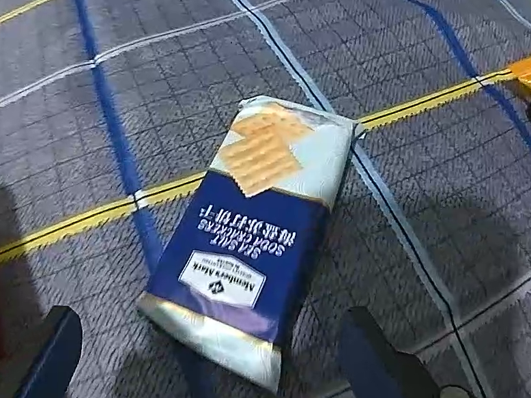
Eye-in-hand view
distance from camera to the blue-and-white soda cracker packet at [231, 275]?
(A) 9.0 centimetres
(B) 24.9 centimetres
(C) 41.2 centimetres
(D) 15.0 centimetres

(D)

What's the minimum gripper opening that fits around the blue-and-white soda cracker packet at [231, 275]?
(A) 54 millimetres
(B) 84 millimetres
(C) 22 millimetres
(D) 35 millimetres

(A)

